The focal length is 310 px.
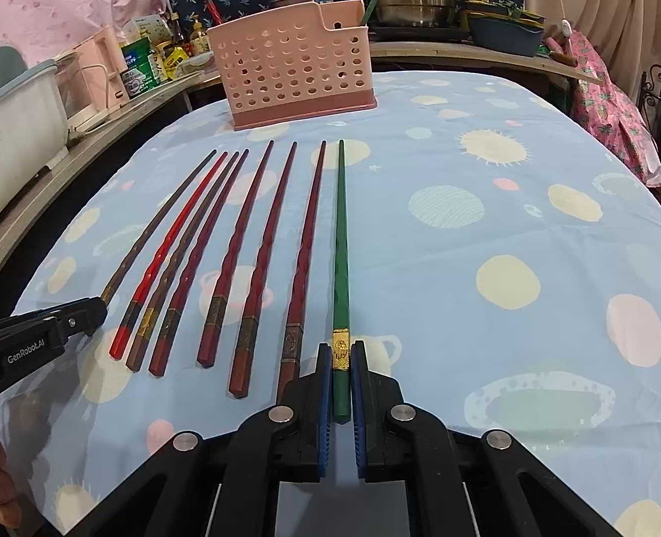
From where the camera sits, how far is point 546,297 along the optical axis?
5.02 inches

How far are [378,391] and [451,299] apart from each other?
0.243ft

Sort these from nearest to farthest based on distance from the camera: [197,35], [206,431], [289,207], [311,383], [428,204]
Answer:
[311,383] < [206,431] < [428,204] < [289,207] < [197,35]

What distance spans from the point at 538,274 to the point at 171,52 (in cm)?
123.1

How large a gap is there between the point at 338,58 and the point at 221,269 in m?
0.279

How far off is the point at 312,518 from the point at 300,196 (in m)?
0.197

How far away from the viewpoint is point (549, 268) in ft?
0.454

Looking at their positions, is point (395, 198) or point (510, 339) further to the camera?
point (395, 198)

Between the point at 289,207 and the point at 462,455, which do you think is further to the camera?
the point at 289,207

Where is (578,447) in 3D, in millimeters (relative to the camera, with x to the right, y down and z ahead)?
(98, 70, 77)

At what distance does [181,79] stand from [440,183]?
0.752m

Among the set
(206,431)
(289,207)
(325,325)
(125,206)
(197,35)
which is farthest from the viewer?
(197,35)

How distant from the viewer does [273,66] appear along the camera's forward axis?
0.303 meters

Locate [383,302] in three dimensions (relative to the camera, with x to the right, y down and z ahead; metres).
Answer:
(0.025, 0.016, 0.146)

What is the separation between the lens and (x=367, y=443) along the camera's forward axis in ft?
0.210

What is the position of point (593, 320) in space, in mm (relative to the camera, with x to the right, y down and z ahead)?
(131, 25, 111)

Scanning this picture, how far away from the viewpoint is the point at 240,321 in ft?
0.500

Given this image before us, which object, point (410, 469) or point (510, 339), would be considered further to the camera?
point (510, 339)

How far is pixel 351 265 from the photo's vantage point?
0.166 metres

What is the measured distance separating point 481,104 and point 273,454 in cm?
41.1

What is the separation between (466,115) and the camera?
0.951 ft

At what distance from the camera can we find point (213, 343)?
14.2 cm

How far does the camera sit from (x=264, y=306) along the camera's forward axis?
0.156m
